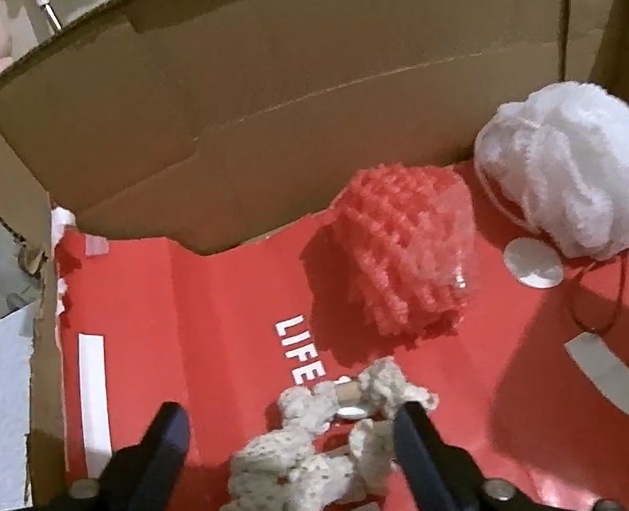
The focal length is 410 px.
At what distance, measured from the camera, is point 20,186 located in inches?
5.11

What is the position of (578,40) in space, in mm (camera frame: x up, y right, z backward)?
(130, 154, -178)

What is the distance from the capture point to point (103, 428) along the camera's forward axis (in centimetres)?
11.9

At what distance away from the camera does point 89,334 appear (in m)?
0.141

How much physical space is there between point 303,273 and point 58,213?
0.113m

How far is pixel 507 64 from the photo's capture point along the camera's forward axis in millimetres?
183

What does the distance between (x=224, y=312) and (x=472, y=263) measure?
0.112m

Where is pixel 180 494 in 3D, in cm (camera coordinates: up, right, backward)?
(-7.9, -4.4, -11.4)

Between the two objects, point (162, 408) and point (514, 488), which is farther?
point (162, 408)

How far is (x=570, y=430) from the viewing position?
12.2 centimetres

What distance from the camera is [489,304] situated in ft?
0.536

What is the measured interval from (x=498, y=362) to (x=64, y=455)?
6.23 inches

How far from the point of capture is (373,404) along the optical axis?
0.419 feet

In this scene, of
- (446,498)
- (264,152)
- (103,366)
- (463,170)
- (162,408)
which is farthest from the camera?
(463,170)

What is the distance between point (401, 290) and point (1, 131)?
16.3 cm

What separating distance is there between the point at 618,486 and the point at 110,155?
240mm

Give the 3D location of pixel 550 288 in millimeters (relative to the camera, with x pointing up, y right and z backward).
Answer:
(-12, 107, -162)

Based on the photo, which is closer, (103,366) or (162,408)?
(162,408)

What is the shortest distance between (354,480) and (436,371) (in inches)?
2.18

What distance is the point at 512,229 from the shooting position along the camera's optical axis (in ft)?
0.614

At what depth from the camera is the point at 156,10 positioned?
12.0 centimetres

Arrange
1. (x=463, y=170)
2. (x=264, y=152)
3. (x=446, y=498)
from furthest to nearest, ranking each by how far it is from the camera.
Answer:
(x=463, y=170), (x=264, y=152), (x=446, y=498)

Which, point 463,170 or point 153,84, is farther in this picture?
point 463,170
